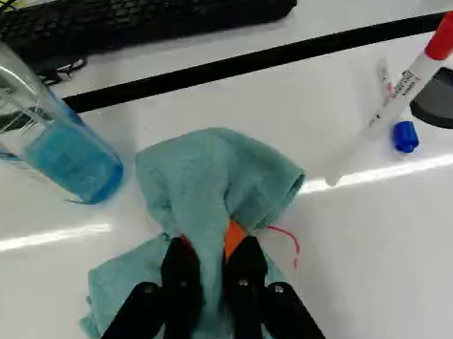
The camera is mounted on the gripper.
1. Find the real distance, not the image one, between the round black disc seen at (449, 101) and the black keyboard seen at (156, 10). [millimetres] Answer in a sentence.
The distance of the round black disc seen at (449, 101) from the black keyboard seen at (156, 10) is about 360 millimetres.
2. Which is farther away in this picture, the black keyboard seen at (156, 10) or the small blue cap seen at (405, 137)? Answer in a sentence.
Given the black keyboard seen at (156, 10) and the small blue cap seen at (405, 137), the farther one from the lens is the black keyboard.
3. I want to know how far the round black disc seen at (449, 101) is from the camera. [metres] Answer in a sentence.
The round black disc seen at (449, 101) sits 0.24 metres from the camera.
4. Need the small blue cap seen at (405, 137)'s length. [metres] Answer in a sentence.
End to end, the small blue cap seen at (405, 137) spans about 0.03 metres.
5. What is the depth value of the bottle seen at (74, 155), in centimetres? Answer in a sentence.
Looking through the camera, the bottle seen at (74, 155) is about 18 centimetres away.
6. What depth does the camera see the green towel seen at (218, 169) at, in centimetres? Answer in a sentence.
The green towel seen at (218, 169) has a depth from the camera of 14 centimetres.
